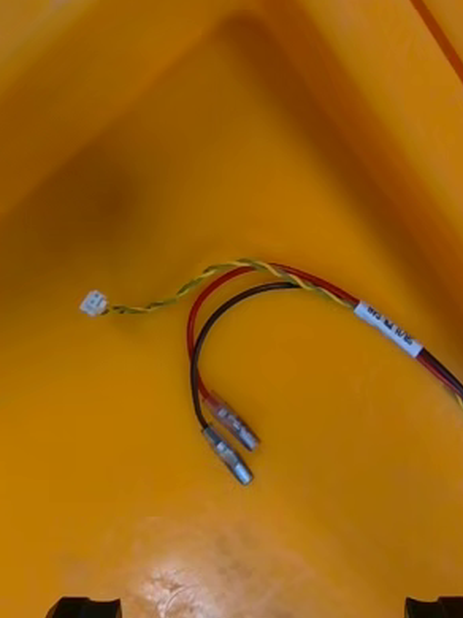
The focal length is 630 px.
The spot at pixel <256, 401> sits 19.6 cm from the camera.
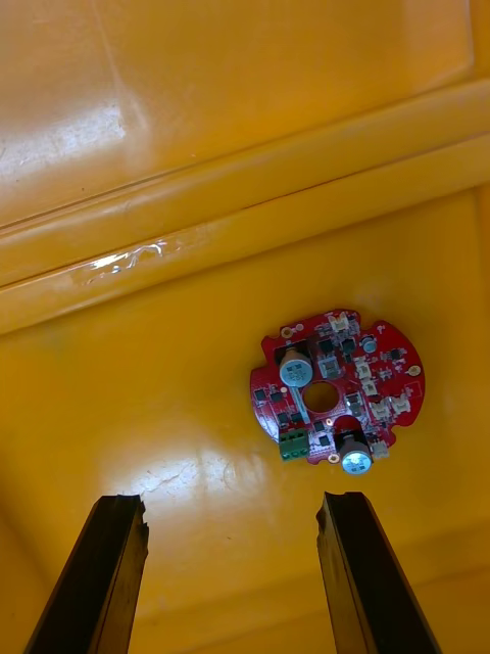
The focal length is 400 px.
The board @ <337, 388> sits 21.3 cm from the camera.
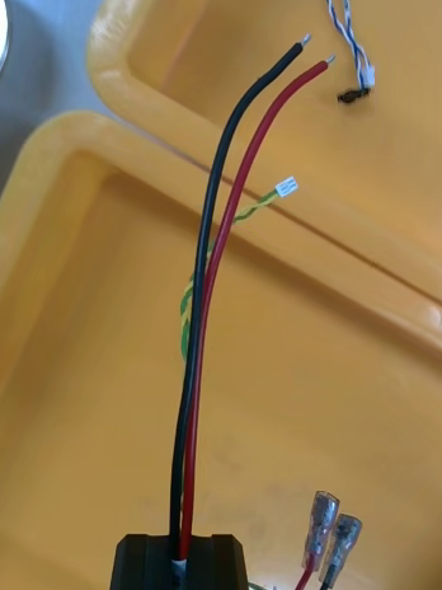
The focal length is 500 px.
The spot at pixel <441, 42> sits 24.6 cm from the camera.
